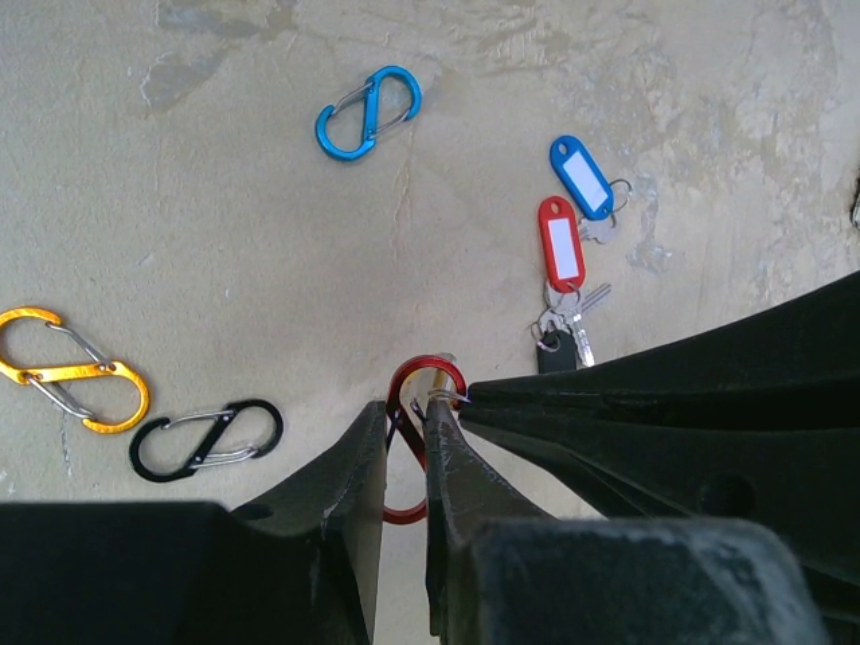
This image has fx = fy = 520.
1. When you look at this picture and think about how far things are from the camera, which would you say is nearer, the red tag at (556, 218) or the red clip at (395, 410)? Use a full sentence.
Depth-wise, of the red tag at (556, 218) and the red clip at (395, 410), the nearer is the red clip.
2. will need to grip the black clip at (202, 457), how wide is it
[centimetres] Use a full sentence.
To grasp the black clip at (202, 457), the gripper must open about 1.9 centimetres.
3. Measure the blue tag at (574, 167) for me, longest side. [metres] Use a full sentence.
The span of the blue tag at (574, 167) along its longest direction is 0.049 metres.
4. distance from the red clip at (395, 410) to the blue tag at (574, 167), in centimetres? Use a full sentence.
A straight line from the red clip at (395, 410) to the blue tag at (574, 167) would be 18.3 centimetres long.
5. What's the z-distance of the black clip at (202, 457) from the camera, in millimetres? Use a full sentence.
The black clip at (202, 457) appears at a camera distance of 185 millimetres.
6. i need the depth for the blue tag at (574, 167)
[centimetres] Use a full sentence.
The camera sees the blue tag at (574, 167) at a depth of 26.5 centimetres.
